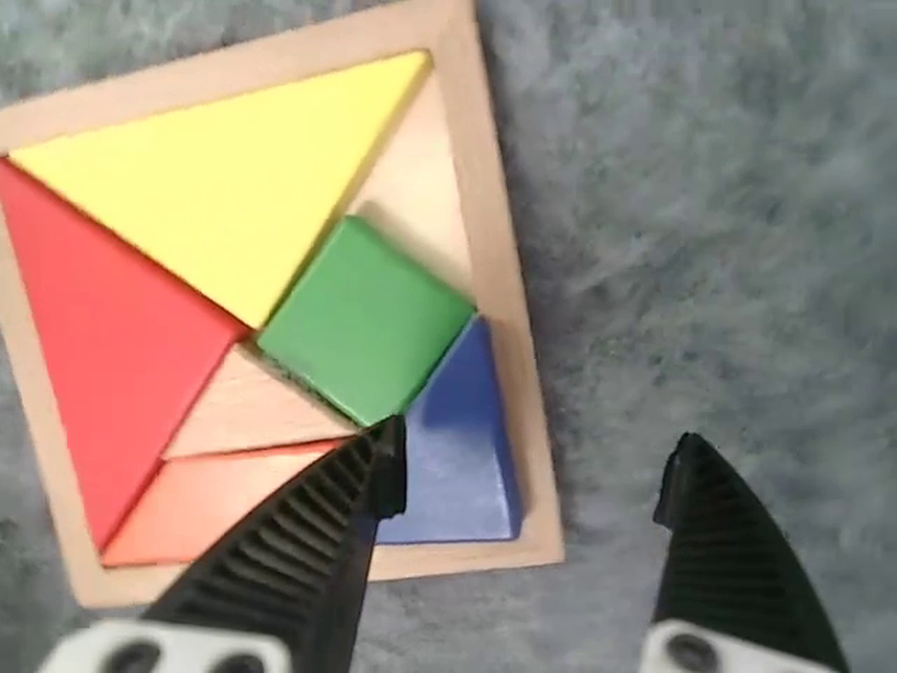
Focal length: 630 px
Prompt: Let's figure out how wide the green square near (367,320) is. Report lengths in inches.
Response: Best guess: 1.4 in.

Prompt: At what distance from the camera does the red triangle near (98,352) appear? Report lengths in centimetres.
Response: Around 14.5 cm.

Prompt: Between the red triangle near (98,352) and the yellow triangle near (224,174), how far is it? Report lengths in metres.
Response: About 0.051 m.

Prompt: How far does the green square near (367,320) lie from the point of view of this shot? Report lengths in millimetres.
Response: Close to 135 mm.

